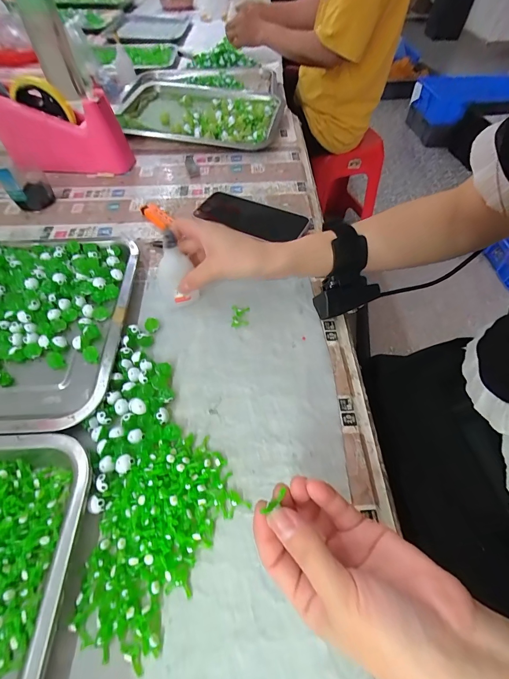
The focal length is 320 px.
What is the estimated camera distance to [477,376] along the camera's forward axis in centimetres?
26.5

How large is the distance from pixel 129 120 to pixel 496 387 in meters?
0.722

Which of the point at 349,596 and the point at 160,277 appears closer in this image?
the point at 349,596

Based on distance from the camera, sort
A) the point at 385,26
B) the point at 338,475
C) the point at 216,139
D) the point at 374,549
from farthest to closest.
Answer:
the point at 385,26
the point at 216,139
the point at 338,475
the point at 374,549

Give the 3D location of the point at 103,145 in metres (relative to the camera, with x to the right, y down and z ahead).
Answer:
(-0.262, -0.337, 0.551)

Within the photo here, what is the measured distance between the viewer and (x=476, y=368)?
27.3 cm

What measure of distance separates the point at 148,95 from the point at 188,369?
68.2cm

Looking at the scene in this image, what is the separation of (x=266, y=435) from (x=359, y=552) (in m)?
0.119

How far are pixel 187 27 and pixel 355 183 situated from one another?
45.01 inches

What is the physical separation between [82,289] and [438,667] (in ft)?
1.392

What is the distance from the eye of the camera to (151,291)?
40.0 centimetres

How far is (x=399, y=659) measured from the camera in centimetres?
13.8

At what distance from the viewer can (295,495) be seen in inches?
7.38

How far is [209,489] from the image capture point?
10.21 inches

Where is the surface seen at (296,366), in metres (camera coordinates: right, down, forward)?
(0.043, 0.028, 0.330)

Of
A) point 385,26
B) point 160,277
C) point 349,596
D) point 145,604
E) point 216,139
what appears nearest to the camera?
point 349,596

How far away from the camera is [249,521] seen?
25.0 cm

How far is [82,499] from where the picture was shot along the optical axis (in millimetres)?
249

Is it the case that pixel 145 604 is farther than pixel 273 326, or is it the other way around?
pixel 273 326

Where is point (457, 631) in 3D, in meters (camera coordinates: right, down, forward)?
(0.092, 0.133, 0.145)

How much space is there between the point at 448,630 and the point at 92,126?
695 mm

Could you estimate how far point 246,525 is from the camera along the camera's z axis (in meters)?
0.248

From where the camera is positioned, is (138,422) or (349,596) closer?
(349,596)
